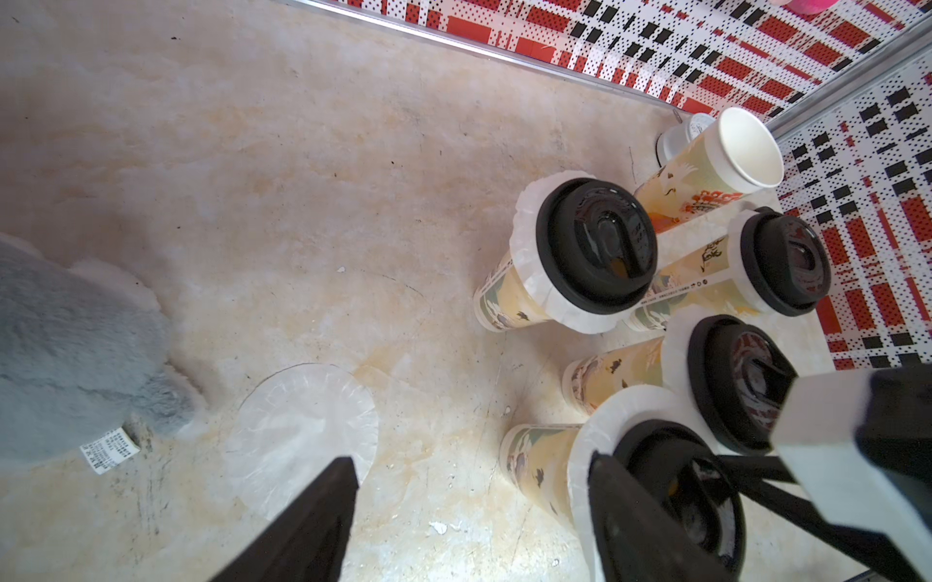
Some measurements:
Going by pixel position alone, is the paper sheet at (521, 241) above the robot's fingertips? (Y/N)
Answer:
Y
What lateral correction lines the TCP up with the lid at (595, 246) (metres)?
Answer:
0.076 to the right
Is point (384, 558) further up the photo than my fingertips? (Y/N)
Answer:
N
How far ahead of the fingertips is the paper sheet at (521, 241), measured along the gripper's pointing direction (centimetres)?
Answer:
14.1
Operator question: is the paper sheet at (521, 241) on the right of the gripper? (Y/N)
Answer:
Y
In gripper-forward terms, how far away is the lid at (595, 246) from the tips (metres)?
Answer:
0.127
